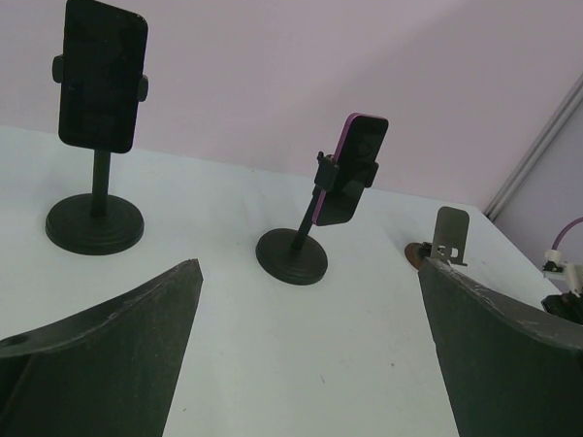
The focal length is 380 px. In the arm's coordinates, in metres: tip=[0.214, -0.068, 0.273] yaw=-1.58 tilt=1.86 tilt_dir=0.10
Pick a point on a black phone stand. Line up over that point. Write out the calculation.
Black phone stand: pixel (95, 224)
Spot straight below the gripper: below the picture
Error right in the picture ~ -0.202 m
Error up in the picture ~ 0.273 m
Picture right, in the arm's axes = (cos(yaw), sin(yaw)) = (cos(-1.58), sin(-1.58)) = (-0.009, -1.000)
Picture up, in the arm's axes = (-sin(yaw), cos(yaw)) = (1.000, -0.009)
Move = error right * picture right + error up * picture up = -0.202 * (-0.009, -1.000) + 0.273 * (1.000, -0.009) = (0.275, 0.200) m
Target = tip + move = (0.214, -0.068) + (0.275, 0.200) = (0.489, 0.132) m
Distance to move = sqrt(0.275**2 + 0.200**2) = 0.340 m
Lined up before the move (within 0.02 m)? 0.340 >= 0.02, so no
